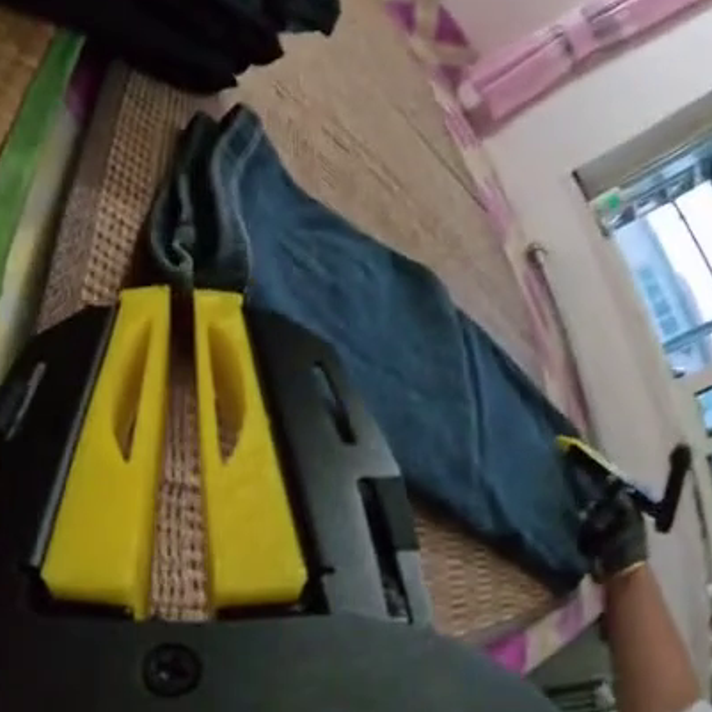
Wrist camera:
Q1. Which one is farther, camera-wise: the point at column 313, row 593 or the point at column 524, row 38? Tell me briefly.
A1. The point at column 524, row 38 is farther.

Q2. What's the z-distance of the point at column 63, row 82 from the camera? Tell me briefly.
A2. It's about 183 millimeters away.

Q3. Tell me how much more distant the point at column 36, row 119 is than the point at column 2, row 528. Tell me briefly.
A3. Roughly 106 millimeters.

